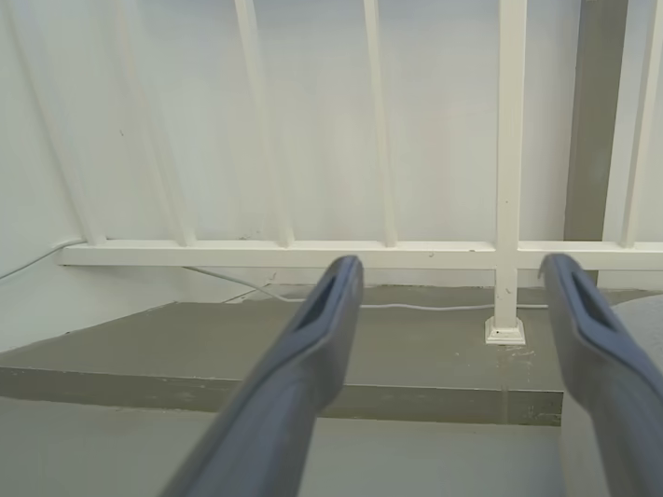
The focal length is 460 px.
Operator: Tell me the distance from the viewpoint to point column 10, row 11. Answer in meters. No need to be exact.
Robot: Depth: 0.85 m.
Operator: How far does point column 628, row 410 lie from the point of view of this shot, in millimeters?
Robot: It's about 63 mm away.
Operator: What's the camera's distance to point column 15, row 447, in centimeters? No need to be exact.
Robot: Maybe 91 cm.
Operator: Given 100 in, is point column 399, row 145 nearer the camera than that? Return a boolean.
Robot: true
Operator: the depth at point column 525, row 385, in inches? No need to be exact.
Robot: About 28 in.
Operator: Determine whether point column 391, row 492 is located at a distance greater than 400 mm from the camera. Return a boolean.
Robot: true
